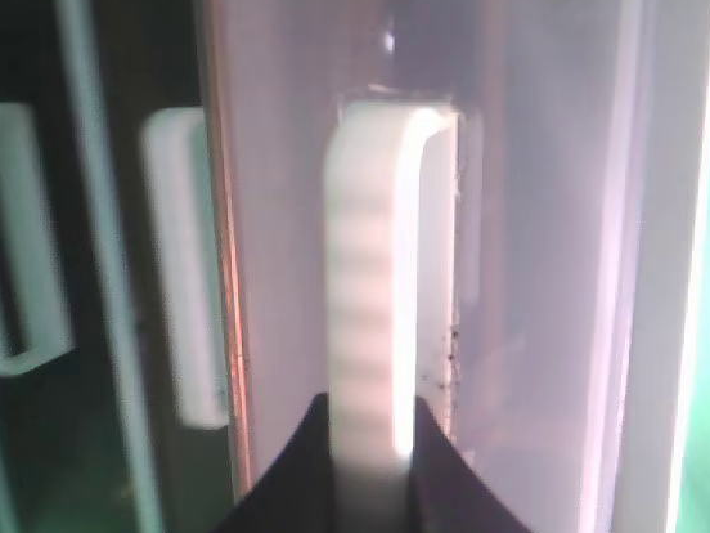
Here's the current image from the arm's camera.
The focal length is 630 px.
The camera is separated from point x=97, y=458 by 27.9 cm.
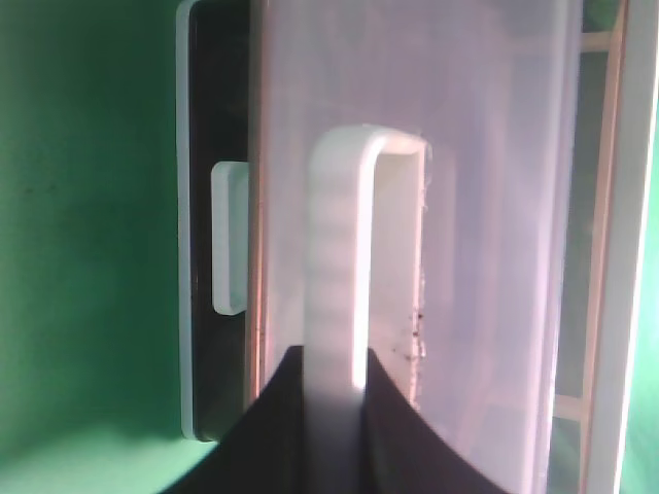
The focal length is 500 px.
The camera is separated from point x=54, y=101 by 30.0 cm.
